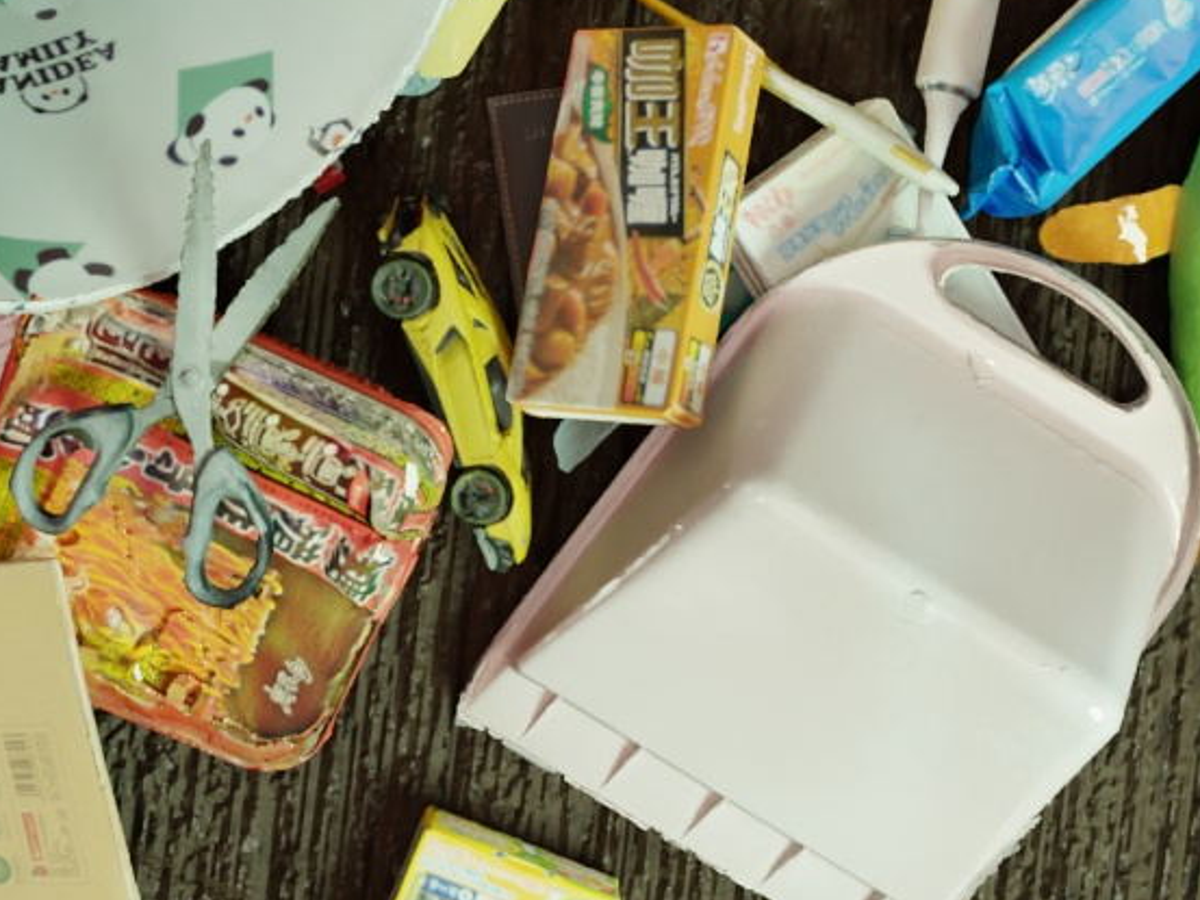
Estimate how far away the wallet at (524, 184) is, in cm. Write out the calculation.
Opposite edges: (497, 94), (728, 325)
Physical span parallel to the image plane ≈ 13.3 cm
Span in the image = √((728 - 497)² + (325 - 94)²) = 327 px
Focal length ≈ 1990 px
Depth = focal length · physical span / span in the image = 1990 · 13.3 / 327 = 80.9 cm
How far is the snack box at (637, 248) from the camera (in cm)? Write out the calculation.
Opposite edges: (670, 25), (604, 421)
Physical span parallel to the image plane ≈ 15.4 cm
Span in the image = √((670 - 604)² + (421 - 25)²) = 401 px
Depth = focal length · physical span / span in the image = 1990 · 15.4 / 401 = 76.4 cm
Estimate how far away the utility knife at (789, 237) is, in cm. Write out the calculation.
Opposite edges: (555, 457), (919, 189)
Physical span parallel to the image plane ≈ 18.2 cm
Span in the image = √((919 - 555)² + (457 - 189)²) = 452 px
Depth = focal length · physical span / span in the image = 1990 · 18.2 / 452 = 80.1 cm
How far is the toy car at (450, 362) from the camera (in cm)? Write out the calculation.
Opposite edges: (393, 206), (524, 559)
Physical span parallel to the image plane ≈ 14.9 cm
Span in the image = √((524 - 393)² + (559 - 206)²) = 377 px
Depth = focal length · physical span / span in the image = 1990 · 14.9 / 377 = 78.6 cm
